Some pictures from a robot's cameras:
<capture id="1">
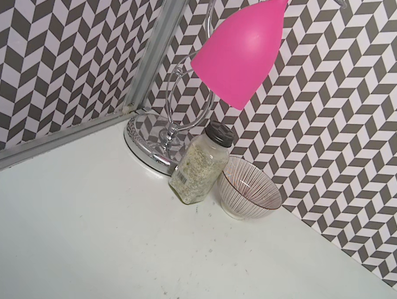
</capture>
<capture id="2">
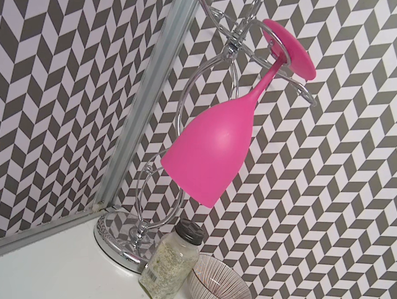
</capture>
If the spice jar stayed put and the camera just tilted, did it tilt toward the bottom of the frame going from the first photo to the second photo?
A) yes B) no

B) no

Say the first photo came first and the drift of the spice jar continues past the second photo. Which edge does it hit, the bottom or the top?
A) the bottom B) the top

A) the bottom

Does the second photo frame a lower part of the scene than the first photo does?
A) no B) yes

A) no

